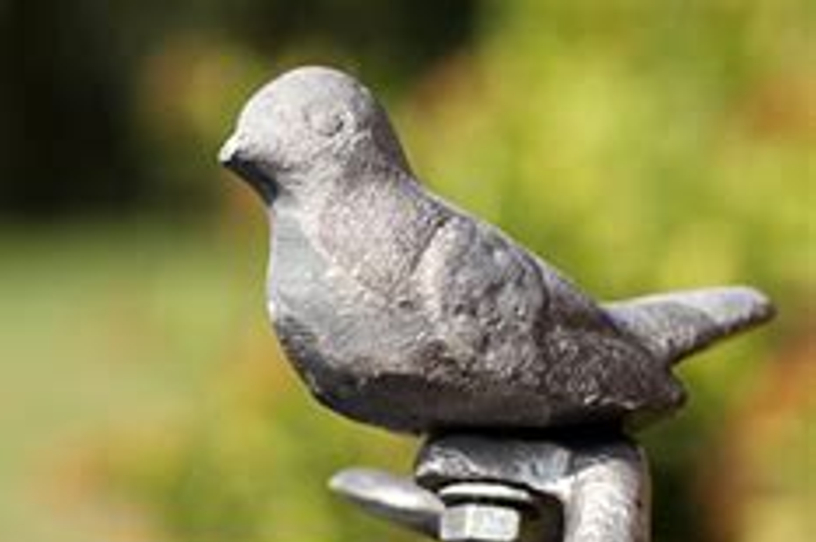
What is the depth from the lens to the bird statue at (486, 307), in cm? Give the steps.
Opposite edges: (216, 155), (683, 401)
Actual size parallel to the image plane ≈ 9.2 cm
Apparent size = √((683 − 216)² + (401 − 155)²) = 528 px
Focal length ≈ 8730 px
Distance from the camera = focal length × actual size ÷ apparent size = 8730 × 9.2 ÷ 528 = 152.1 cm
